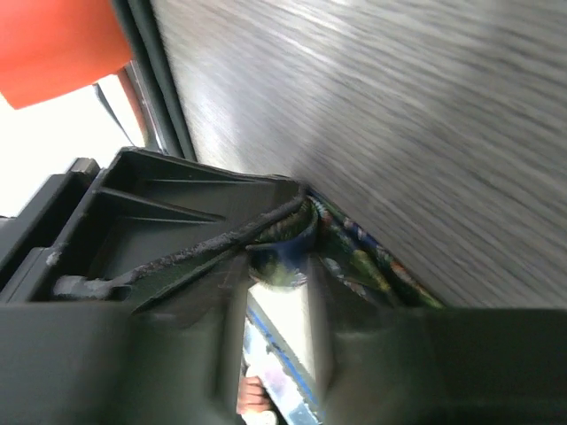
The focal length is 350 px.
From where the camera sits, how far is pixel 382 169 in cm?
10.5

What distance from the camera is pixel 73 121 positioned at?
2.176ft

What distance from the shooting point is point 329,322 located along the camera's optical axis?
0.227 feet

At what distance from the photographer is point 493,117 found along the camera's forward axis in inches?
2.70

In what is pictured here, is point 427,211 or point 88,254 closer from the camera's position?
point 427,211

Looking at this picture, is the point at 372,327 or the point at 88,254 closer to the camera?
the point at 372,327

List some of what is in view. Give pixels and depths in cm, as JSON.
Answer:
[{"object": "roll", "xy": [282, 247], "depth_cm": 13.8}]

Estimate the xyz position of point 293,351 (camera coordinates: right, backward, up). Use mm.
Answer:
(9, -352, -142)

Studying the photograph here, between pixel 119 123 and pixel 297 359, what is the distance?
1.570 ft

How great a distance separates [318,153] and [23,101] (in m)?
0.25

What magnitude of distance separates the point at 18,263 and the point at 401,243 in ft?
0.42

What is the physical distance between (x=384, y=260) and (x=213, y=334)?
3.10 inches

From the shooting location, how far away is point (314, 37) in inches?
3.99

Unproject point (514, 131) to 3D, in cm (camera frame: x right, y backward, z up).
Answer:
(4.4, -6.7, 1.6)

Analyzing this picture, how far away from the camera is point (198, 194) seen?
14.9 centimetres

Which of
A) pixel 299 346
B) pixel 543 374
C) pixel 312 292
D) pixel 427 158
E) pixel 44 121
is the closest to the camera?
pixel 543 374

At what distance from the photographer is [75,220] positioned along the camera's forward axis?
121 millimetres

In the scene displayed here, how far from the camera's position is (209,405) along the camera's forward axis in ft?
0.24
